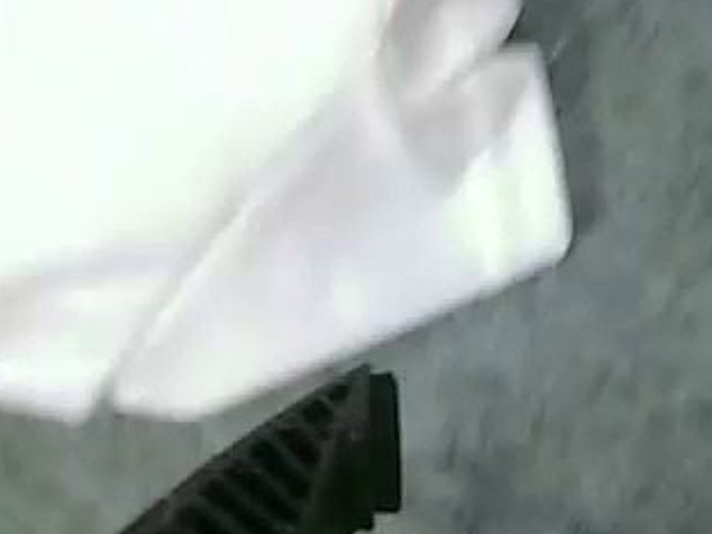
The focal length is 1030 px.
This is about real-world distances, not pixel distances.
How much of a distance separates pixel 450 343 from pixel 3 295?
0.280 ft

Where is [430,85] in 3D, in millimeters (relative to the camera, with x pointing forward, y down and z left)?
(181, -32, -13)

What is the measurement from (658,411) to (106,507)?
0.123 meters

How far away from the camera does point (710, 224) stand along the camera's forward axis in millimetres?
187

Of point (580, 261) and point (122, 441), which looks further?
point (122, 441)

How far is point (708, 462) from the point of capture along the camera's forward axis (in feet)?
0.700

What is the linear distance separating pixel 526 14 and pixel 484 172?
0.030 metres

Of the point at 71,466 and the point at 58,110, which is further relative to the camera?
the point at 71,466

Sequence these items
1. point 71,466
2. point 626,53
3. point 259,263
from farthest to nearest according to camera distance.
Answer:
1. point 71,466
2. point 259,263
3. point 626,53

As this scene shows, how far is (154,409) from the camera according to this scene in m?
0.223

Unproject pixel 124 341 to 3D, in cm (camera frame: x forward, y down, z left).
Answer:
(21.2, 1.5, 4.5)

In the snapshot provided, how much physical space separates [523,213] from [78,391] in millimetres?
97

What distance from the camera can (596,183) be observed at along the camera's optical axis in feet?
0.610

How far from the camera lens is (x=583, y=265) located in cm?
19.5

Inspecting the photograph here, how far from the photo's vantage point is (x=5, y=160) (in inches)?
7.67

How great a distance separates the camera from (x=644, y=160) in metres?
0.183

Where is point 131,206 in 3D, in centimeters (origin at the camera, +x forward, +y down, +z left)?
(19.2, -1.1, 4.0)

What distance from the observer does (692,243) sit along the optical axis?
19.0 centimetres

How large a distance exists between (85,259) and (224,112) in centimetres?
4.0

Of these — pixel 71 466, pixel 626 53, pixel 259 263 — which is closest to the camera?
pixel 626 53

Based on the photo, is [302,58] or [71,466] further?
[71,466]

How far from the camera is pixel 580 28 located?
173mm

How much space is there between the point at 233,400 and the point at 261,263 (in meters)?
0.034
